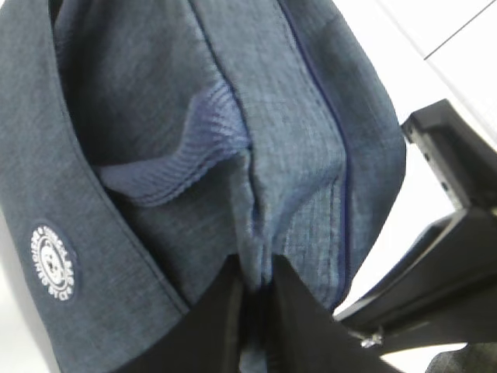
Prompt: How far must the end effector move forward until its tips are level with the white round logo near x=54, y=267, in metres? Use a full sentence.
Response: The remaining forward travel before the fingers are even with the white round logo near x=54, y=267 is 0.042 metres.

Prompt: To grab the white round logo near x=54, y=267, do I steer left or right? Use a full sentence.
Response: To reach the white round logo near x=54, y=267, the hand has to go left.

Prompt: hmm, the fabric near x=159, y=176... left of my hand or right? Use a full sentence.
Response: From the hand's current position, the fabric near x=159, y=176 is to the left.

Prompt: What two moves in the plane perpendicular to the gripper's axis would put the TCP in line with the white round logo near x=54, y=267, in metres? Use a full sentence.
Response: The alignment correction needed for the white round logo near x=54, y=267 in gripper coordinates is 0.087 metres left and 0.022 metres down.

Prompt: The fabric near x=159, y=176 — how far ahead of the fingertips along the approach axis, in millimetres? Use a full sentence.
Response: In the gripper's forward direction, the gap from the tips to the fabric near x=159, y=176 measures 7 millimetres.

